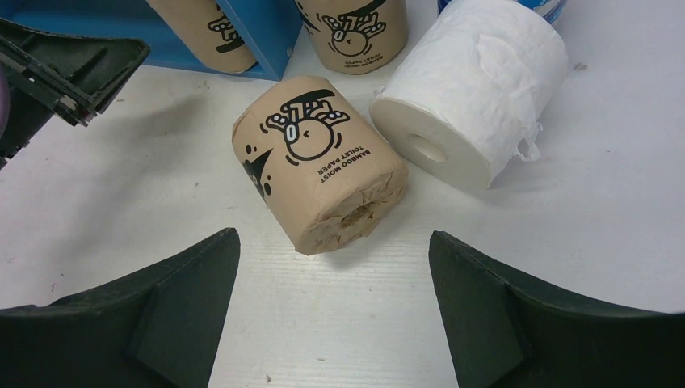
To stack the printed tan roll at (324, 169) on top of the white roll at (457, 107), which way across the picture must the printed tan roll at (324, 169) be moved, left or right? right
Which side of the image is free of the white roll at (457, 107), left or right? left
